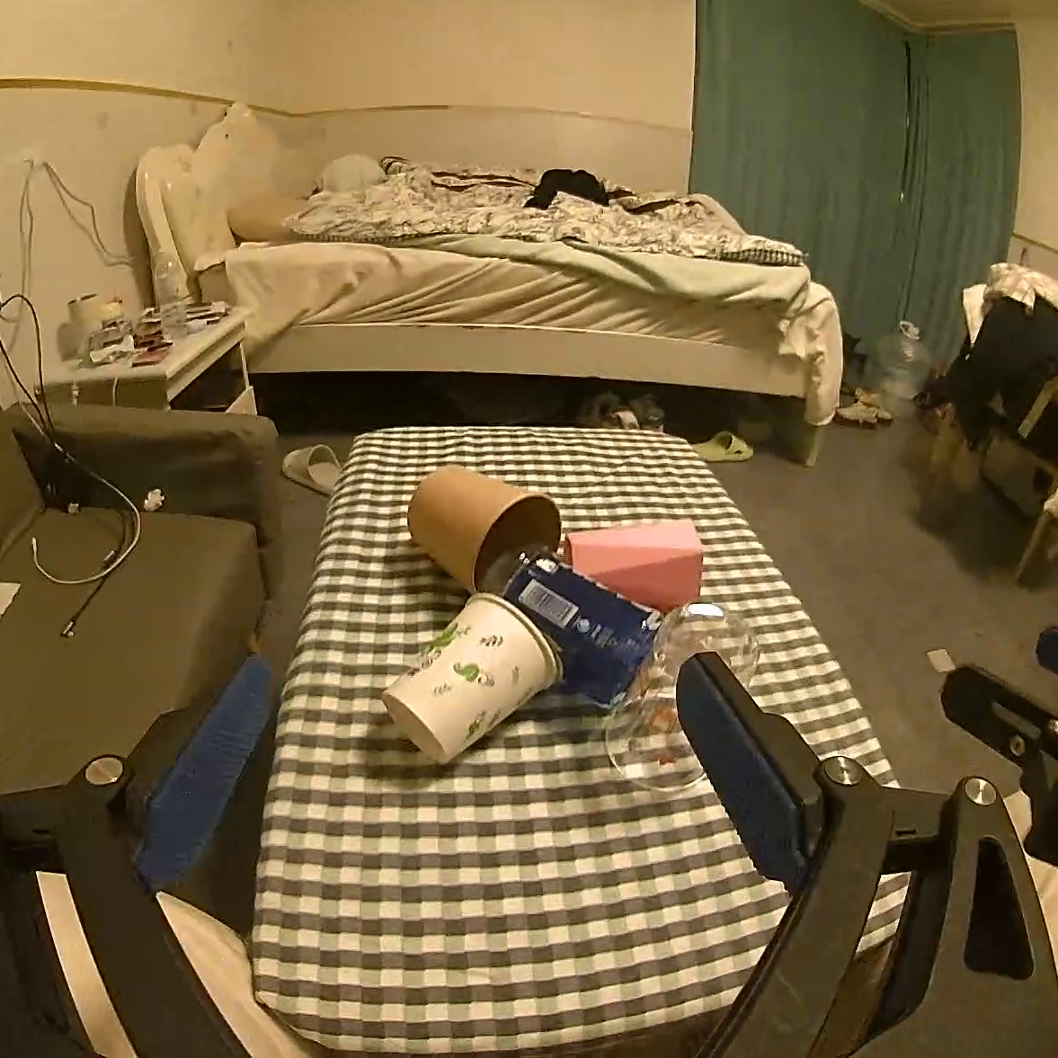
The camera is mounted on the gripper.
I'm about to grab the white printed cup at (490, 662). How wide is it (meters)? ~0.058 meters
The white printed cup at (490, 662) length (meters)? ~0.092 meters
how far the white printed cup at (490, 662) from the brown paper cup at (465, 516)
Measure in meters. ~0.115 meters
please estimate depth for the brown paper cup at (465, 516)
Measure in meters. ~0.372 meters
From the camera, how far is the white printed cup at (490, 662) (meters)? ~0.286 meters
